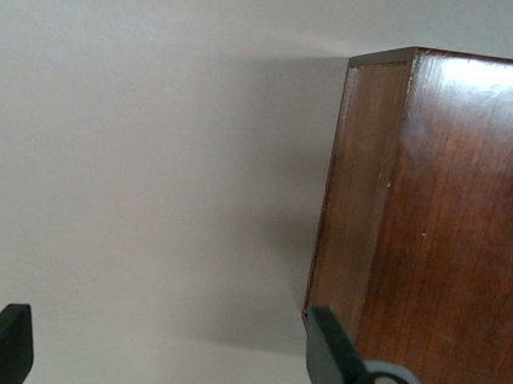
Query: gripper pushed 97 millimeters where it points... still short of the dark wooden box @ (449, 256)? (Y/N)
Result: Y
Query: Is the dark wooden box further left than the gripper is? (Y/N)
Result: N
